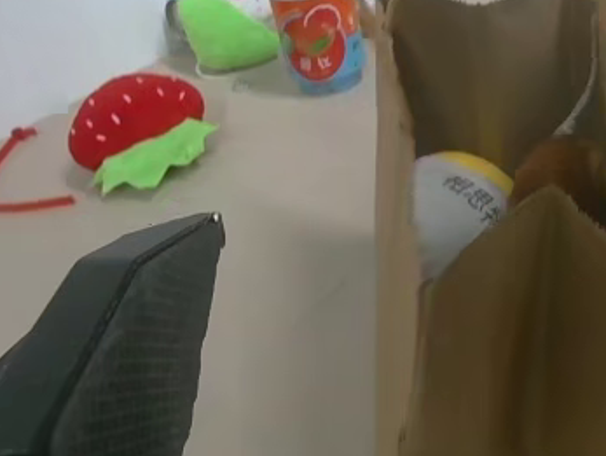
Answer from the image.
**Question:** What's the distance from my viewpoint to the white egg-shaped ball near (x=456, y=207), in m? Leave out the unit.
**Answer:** 0.246

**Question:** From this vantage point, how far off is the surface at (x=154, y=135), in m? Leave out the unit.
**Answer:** 0.486

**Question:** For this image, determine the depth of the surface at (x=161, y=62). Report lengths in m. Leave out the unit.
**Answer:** 0.662

